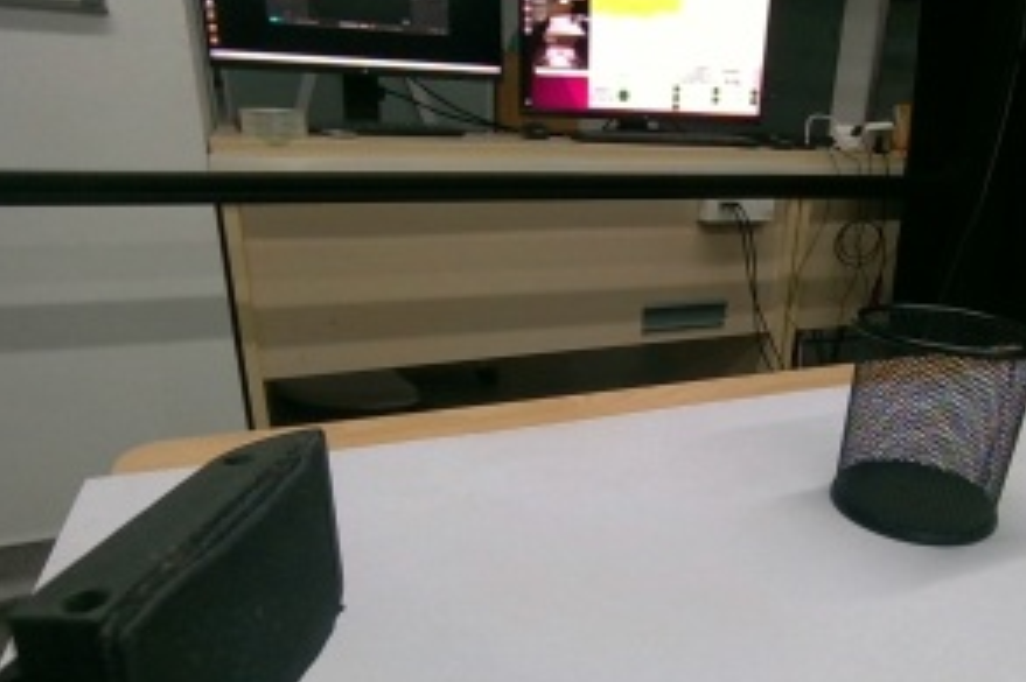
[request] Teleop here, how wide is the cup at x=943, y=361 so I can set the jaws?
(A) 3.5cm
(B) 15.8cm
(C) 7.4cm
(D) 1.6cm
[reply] C
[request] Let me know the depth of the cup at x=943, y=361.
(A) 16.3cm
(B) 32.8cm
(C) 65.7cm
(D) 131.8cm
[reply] B
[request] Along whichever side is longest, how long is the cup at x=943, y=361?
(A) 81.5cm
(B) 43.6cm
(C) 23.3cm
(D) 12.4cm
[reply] D
